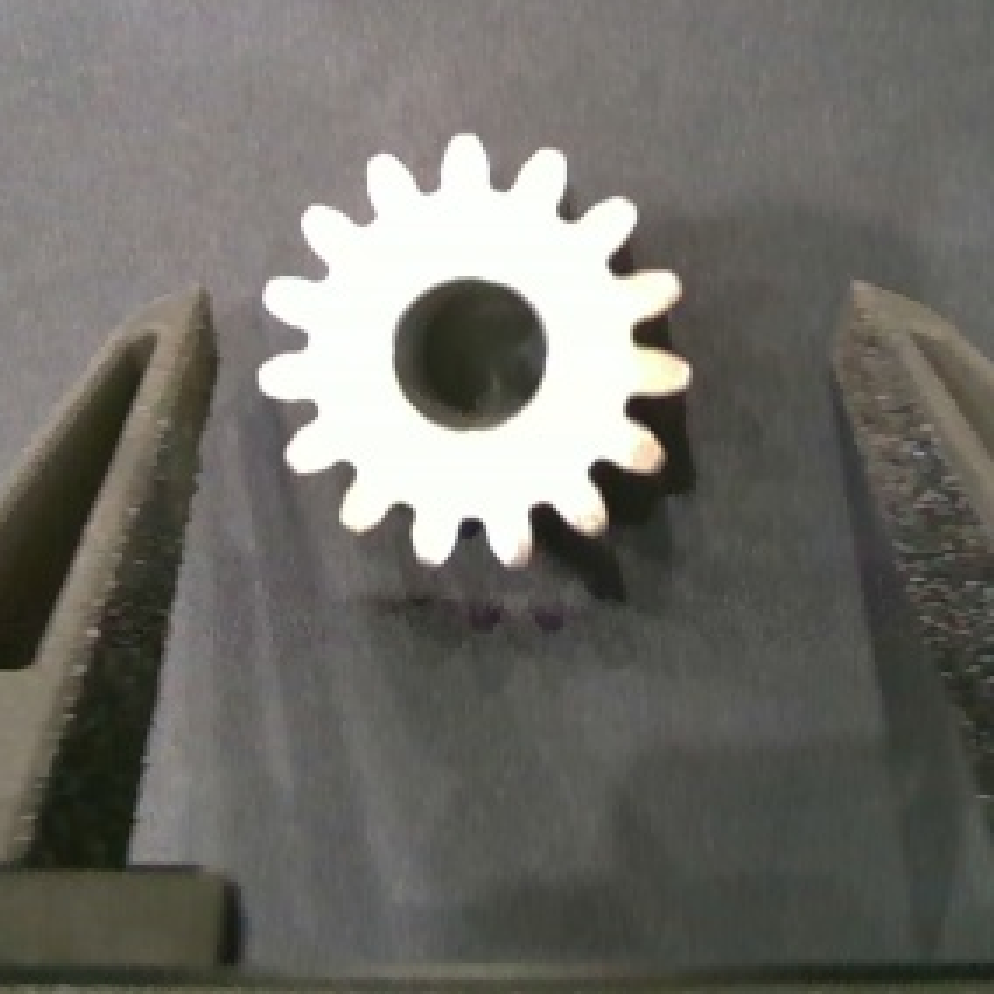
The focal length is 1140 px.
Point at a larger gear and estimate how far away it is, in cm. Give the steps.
Pixel: (463, 435)
Opposite edges: (474, 138), (474, 519)
Size in the image = 519 − 138 = 381 px
Real size ≈ 3.6 cm
Distance = focal length × real size ÷ size in the image = 1140 × 3.6 ÷ 381 = 10.8 cm
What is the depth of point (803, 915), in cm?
13.2
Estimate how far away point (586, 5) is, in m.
0.13
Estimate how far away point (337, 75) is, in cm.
13.7
